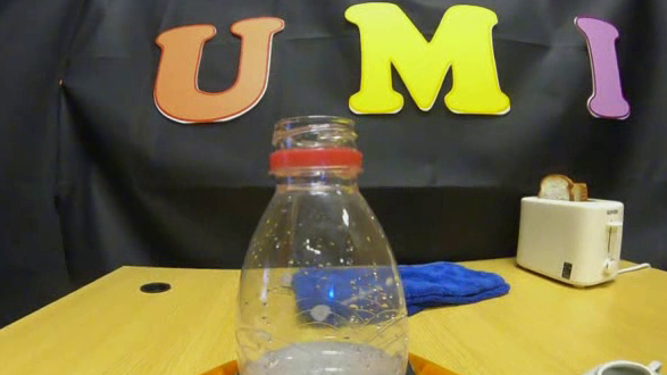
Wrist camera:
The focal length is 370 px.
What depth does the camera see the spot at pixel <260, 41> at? Relative to the camera, the spot at pixel <260, 41> sits at a depth of 704 millimeters.
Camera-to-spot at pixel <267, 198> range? The distance between the lens and the spot at pixel <267, 198> is 678 millimeters.
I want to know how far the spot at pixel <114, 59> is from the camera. As far as I can tell, the spot at pixel <114, 59> is 655 millimeters from the camera.
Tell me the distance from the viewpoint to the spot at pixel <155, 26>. In camera coordinates, the spot at pixel <155, 26> has a depth of 695 millimeters.
